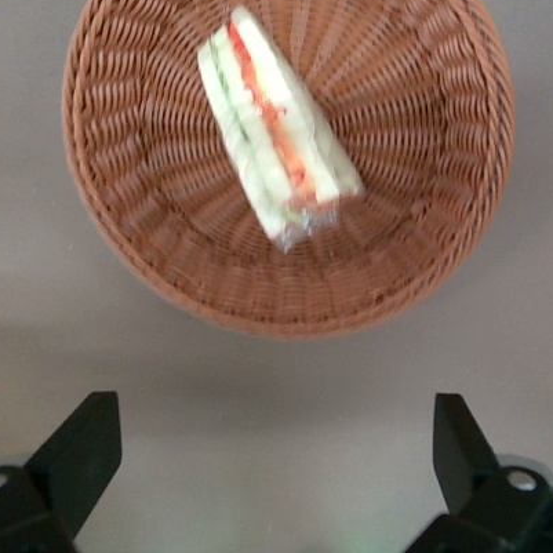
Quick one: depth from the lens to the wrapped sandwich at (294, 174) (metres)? 0.286 meters
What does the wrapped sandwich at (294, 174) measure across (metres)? 0.058 meters
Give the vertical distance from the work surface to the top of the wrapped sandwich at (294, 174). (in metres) 0.130 meters
